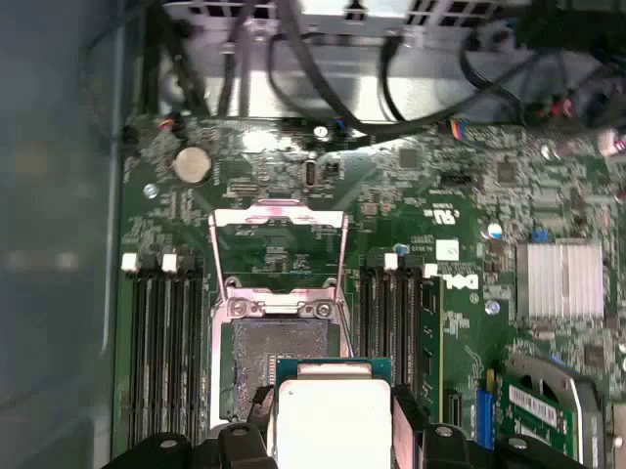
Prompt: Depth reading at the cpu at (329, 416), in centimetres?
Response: 14.8 centimetres

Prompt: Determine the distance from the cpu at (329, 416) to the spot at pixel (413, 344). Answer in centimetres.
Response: 9.2 centimetres

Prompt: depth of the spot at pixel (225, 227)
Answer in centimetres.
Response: 22.4 centimetres

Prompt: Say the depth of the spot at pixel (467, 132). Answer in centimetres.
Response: 23.2 centimetres

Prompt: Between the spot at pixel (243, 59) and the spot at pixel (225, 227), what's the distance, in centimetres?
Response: 9.9 centimetres

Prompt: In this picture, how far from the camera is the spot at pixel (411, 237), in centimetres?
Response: 22.9 centimetres

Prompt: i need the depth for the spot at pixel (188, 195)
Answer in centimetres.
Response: 22.4 centimetres

